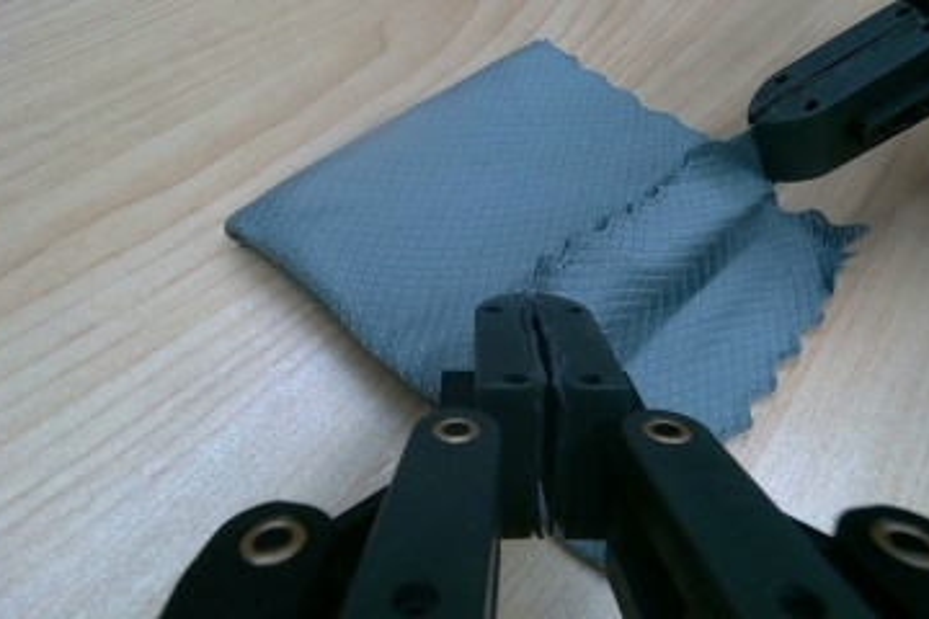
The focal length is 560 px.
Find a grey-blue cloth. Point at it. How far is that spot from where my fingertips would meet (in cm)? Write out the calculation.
Where the fingertips would meet: pixel (520, 347), depth ≈ 11.4 cm
Grey-blue cloth: pixel (535, 186), depth ≈ 16.0 cm
Forward = object depth − fingertip depth = 16.0 − 11.4 = 4.6 cm
Right of the fingertips ≈ 0.8 cm
Down from the fingertips ≈ -4.3 cm
Straight-line distance = √(forward² + right² + down²) = √(4.6² + 0.8² + (-4.3)²) = 6.3 cm
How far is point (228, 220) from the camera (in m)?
0.137
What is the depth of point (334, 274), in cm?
11.9
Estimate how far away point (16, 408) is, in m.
0.116
